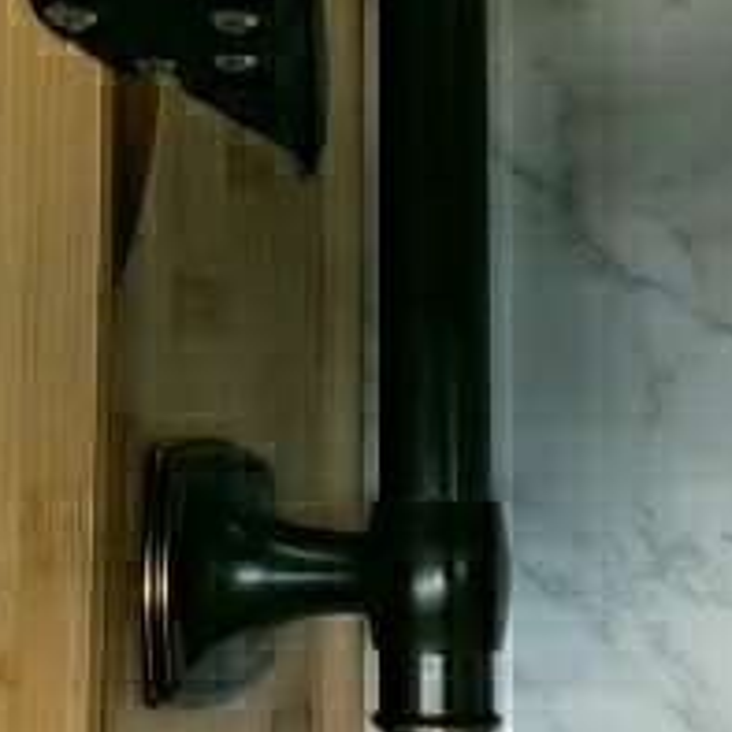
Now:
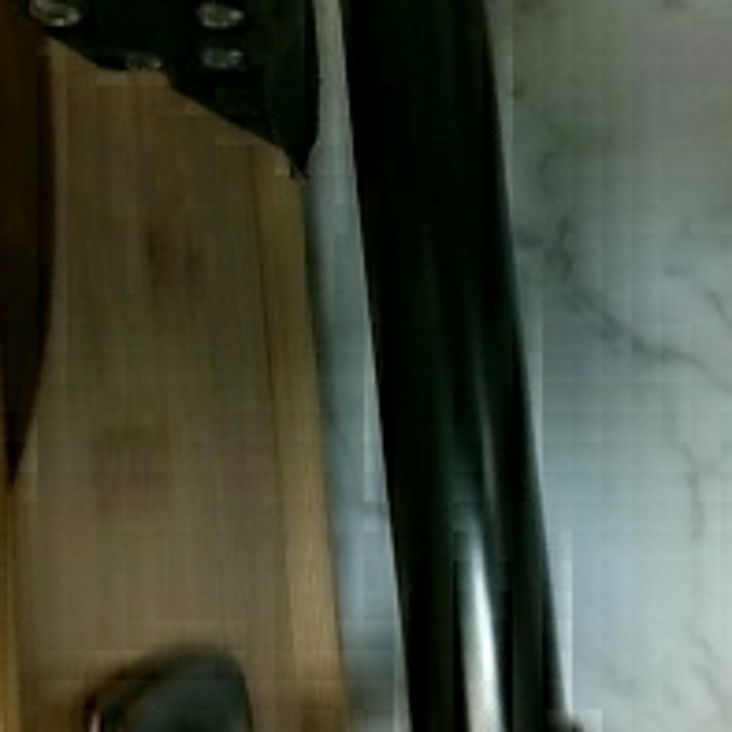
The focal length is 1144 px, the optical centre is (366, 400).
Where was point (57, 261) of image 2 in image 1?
[160, 146]
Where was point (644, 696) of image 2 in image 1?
[598, 552]
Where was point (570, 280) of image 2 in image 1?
[571, 217]
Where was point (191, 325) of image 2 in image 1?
[259, 215]
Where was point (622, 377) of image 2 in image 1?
[605, 297]
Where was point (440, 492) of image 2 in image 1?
[413, 328]
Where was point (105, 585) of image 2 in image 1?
[174, 376]
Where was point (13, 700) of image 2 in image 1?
[103, 416]
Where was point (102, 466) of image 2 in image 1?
[179, 294]
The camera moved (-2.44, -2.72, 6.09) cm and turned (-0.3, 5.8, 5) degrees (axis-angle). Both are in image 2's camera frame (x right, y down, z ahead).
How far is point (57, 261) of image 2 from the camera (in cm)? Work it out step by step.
Same point in image 1: (160, 146)
Lens distortion: small
With the camera's turn undone = (160, 146) rotated by (0.3, -5.8, -5) degrees = (15, 158)
Disparity in y = 158 - 261 = -103 px
Pixels from centre = 158 - 400 = -242 px
Depth = (focal length * move down - pixels from centre * move ahead) / disparity = (1144 * (-2.72) - (-242) * 6.09) / (-103) = (-3111.68 - (-1473.78)) / (-103) = -1637.9 / (-103) = 15.9 cm
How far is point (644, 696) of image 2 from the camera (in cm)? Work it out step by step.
Same point in image 1: (598, 552)
Lens distortion: small
With the camera's turn undone = (598, 552) rotated by (0.3, -5.8, -5) degrees = (491, 528)
Disparity in y = 528 - 696 = -168 px
Pixels from centre = 528 - 400 = 128 px
Depth = (focal length * move down - pixels from centre * move ahead) / disparity = (1144 * (-2.72) - 128 * 6.09) / (-168) = (-3111.68 - 779.52) / (-168) = -3891.2 / (-168) = 23.2 cm
